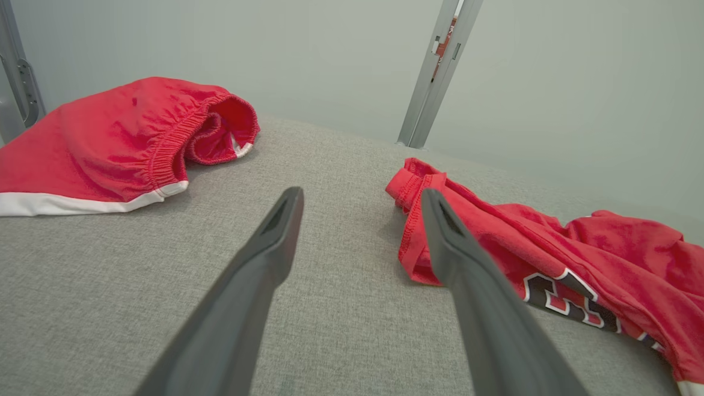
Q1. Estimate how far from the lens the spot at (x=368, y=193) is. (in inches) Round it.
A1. 12 in

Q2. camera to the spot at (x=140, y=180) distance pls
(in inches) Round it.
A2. 9 in

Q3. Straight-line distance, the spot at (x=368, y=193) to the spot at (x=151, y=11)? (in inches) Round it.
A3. 27 in

